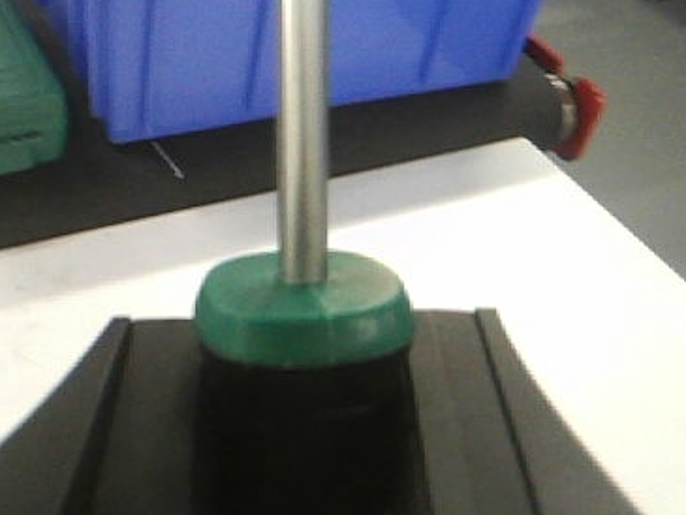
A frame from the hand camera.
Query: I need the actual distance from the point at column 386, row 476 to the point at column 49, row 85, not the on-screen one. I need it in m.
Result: 0.665 meters
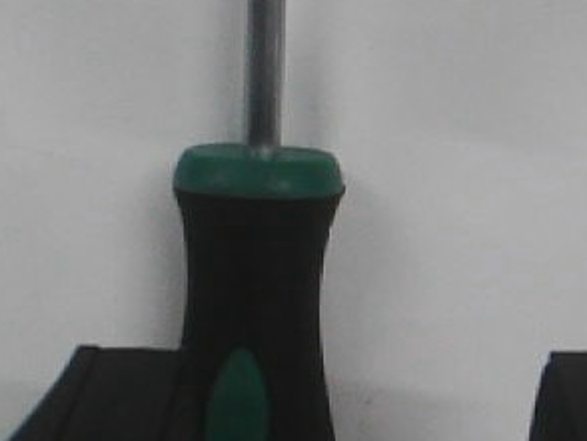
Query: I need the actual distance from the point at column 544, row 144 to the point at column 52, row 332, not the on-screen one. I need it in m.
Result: 0.086 meters
